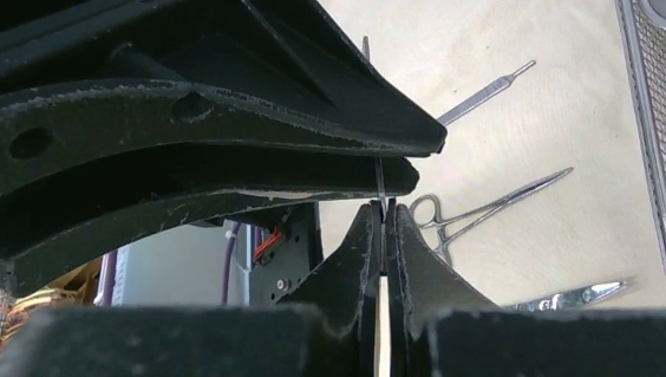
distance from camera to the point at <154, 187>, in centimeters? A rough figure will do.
14cm

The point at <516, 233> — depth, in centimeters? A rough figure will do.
30cm

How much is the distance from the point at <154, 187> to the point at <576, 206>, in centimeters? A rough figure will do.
22cm

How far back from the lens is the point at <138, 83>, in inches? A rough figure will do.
5in

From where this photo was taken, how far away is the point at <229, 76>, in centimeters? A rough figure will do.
14cm

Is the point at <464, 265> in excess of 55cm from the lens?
No

